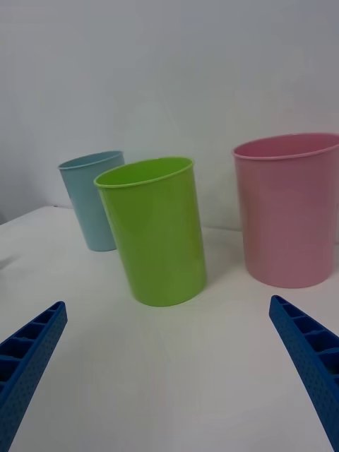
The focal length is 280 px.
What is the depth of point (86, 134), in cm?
78.0
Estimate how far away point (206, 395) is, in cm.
32.1
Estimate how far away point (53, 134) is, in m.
0.88
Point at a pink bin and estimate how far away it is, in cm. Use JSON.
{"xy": [289, 208], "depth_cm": 37.1}
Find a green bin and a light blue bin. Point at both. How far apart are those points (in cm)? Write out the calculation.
Green bin: pixel (157, 230), depth ≈ 40.4 cm
Light blue bin: pixel (92, 200), depth ≈ 62.5 cm
Offset across the image ≈ 16.8 cm
Depth offset = 62.5 - 40.4 = 22.1 cm
Straight-line distance = √(offset across the image² + depth offset²) = √(16.8² + 22.1²) = 27.8 cm
